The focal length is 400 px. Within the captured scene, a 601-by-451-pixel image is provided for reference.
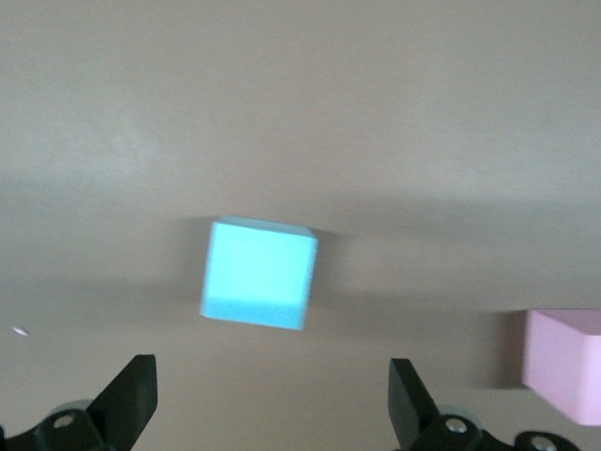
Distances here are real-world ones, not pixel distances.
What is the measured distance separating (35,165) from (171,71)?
11.9cm

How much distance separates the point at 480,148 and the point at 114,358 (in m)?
0.320

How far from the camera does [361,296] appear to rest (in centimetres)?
30.4

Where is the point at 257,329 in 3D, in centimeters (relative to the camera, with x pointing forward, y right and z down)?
(30.2, -3.3, 7.9)

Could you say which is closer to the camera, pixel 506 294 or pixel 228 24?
pixel 228 24

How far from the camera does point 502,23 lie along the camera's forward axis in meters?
0.292

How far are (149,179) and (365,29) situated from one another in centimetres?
19.1

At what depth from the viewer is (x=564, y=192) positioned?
30.6 cm

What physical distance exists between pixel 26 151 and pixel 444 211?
310 mm

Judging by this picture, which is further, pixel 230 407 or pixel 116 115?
pixel 230 407

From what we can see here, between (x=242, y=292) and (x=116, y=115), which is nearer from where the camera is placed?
(x=242, y=292)

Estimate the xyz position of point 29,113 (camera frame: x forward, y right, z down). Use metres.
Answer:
(0.277, -0.193, -0.079)

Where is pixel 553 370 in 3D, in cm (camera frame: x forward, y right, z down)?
(28.5, 18.4, 10.6)

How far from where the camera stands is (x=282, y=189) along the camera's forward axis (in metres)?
0.293

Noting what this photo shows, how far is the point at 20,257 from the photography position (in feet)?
0.939

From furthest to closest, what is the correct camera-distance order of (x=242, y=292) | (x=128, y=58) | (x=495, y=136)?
(x=495, y=136) → (x=128, y=58) → (x=242, y=292)

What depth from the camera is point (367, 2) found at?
0.285m

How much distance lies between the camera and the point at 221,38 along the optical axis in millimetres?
281

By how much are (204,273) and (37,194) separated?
0.437ft

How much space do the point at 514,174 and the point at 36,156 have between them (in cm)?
35.5

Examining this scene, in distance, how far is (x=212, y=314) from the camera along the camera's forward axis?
23.9cm

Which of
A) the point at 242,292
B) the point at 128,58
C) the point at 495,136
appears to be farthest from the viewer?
the point at 495,136

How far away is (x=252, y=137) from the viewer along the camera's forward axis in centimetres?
28.8
